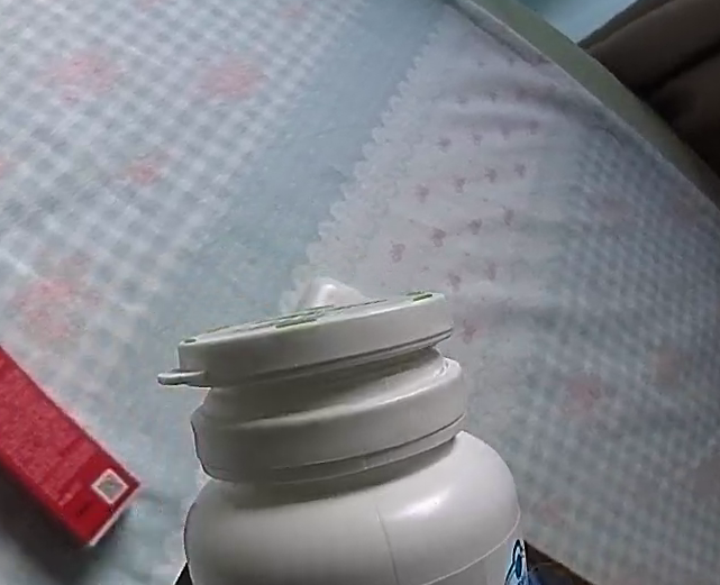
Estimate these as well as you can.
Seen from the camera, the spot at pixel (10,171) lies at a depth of 387 mm.
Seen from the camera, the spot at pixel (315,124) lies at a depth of 509 mm.
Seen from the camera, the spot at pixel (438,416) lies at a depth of 82 mm.
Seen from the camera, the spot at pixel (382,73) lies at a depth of 564 mm.
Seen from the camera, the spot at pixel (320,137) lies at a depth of 506 mm.
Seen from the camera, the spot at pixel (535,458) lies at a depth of 470 mm.
